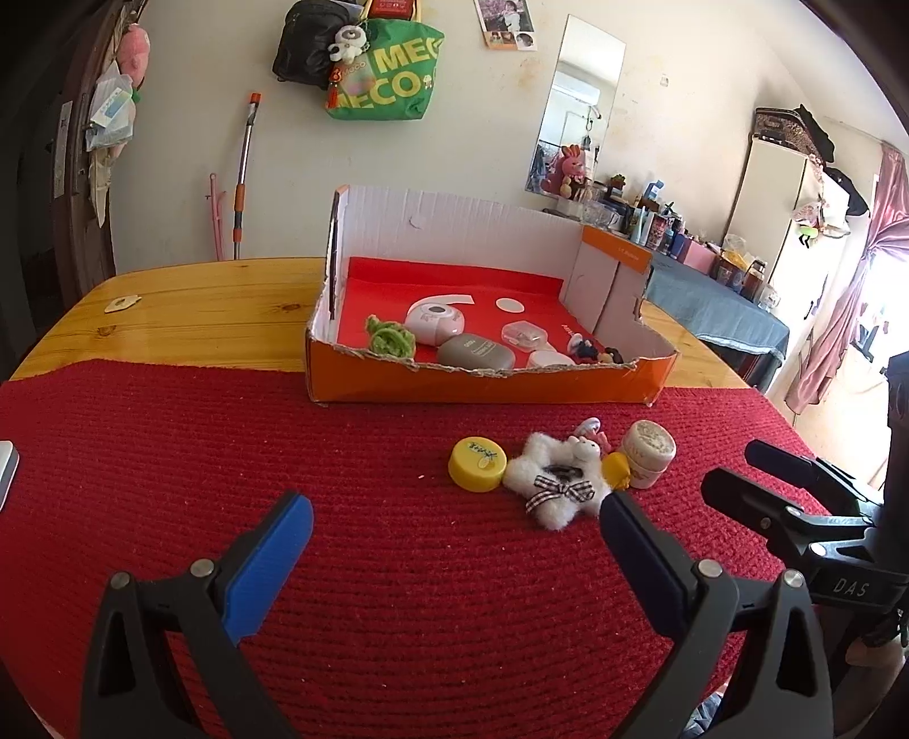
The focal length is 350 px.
If the white jar drifted to the left in the image and the yellow cap at (x=478, y=464) didn't move, would the two get closer horizontally? Answer in JSON. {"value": "yes"}
To bring the white jar to the middle of the view, should the image content be dragged right or left? Answer in JSON. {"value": "left"}
